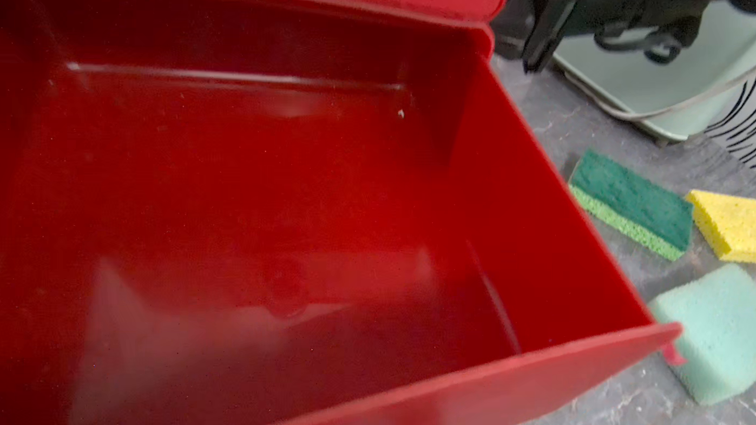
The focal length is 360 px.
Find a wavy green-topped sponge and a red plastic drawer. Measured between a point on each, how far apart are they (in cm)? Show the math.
Wavy green-topped sponge: at (645, 211), depth ≈ 33.1 cm
Red plastic drawer: at (263, 256), depth ≈ 15.6 cm
Gap in the image plane ≈ 27.1 cm
Depth gap = 33.1 − 15.6 = 17.5 cm
Total distance = √(gap in the image plane² + depth gap²) = √(27.1² + 17.5²) = 32.3 cm
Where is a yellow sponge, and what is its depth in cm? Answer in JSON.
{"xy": [750, 231], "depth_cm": 36.2}
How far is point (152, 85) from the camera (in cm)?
18.3
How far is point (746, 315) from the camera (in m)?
0.27
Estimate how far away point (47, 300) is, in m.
0.13
